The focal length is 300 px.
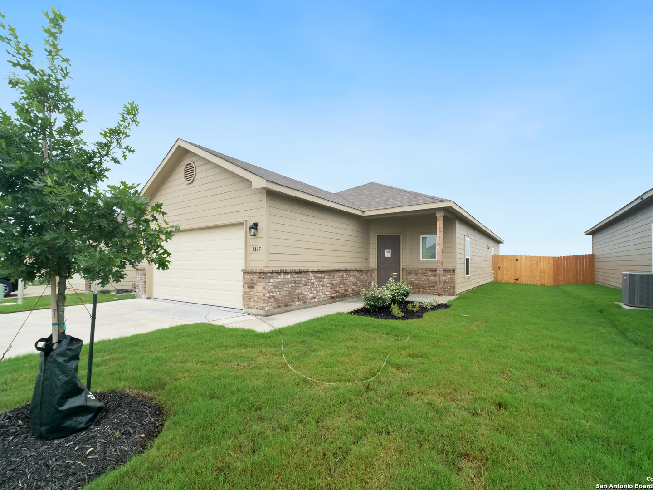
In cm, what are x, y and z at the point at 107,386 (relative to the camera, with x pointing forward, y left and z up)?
(320, 234, -151)

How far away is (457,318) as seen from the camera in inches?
270

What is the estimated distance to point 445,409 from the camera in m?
2.73

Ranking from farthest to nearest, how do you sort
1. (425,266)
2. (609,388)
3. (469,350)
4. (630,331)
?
(425,266), (630,331), (469,350), (609,388)

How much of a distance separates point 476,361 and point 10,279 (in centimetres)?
488

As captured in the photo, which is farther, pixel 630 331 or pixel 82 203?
pixel 630 331

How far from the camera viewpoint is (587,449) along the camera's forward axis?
2117 millimetres

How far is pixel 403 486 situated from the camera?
5.94ft

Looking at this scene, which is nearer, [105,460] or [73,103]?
[105,460]

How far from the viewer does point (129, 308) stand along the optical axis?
851 cm

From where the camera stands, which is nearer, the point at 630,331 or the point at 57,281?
the point at 57,281

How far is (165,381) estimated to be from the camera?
334cm

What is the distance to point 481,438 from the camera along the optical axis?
7.45 feet

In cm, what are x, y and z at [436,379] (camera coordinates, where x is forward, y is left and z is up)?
(336, -125, -152)

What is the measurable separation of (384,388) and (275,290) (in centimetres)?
478

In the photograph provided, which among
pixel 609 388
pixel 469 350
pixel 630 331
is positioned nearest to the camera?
pixel 609 388

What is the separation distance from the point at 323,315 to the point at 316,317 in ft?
1.35

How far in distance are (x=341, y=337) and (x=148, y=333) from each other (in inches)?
141

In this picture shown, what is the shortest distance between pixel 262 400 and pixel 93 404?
1.38 meters

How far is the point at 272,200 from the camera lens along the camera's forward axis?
759 centimetres

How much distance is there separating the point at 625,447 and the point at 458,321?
4417 mm

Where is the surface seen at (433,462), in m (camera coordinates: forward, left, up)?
(2.02, -0.73, -1.47)

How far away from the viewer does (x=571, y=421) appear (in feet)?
8.15
